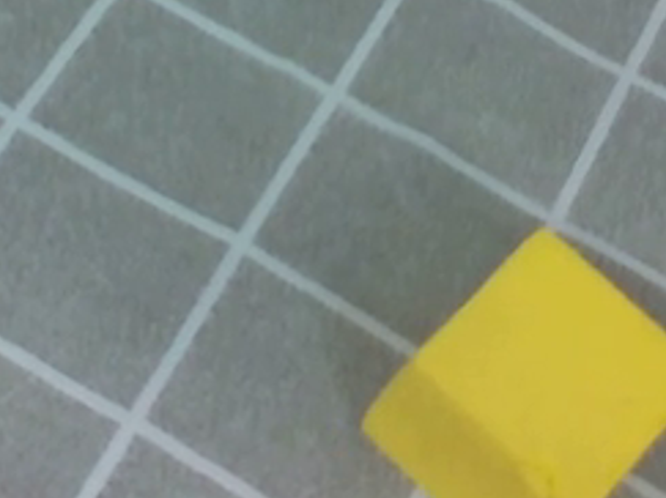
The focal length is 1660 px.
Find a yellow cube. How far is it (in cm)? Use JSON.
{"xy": [530, 398], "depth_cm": 24.6}
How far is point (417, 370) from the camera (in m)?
0.25
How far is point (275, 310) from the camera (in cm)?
28.2
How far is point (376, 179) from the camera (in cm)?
29.9
